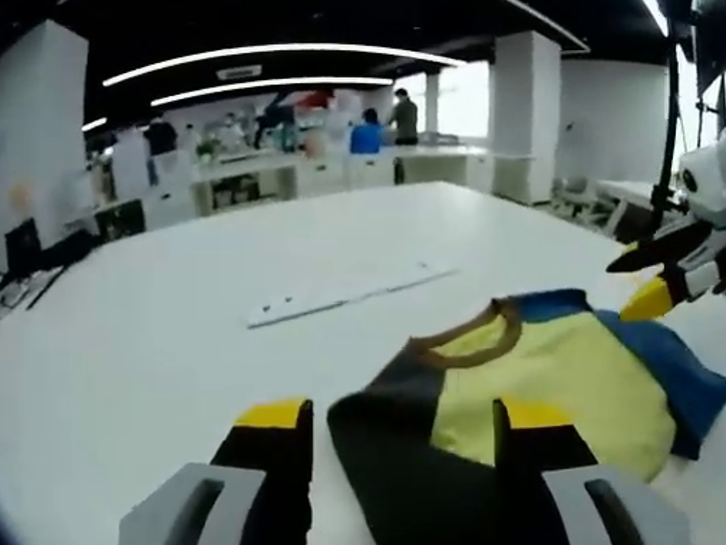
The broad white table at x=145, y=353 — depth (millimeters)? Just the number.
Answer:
281
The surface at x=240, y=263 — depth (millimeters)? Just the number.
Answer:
493
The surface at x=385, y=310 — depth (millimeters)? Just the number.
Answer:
347
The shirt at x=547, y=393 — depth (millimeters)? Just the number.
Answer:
205
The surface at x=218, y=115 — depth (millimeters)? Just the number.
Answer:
5083
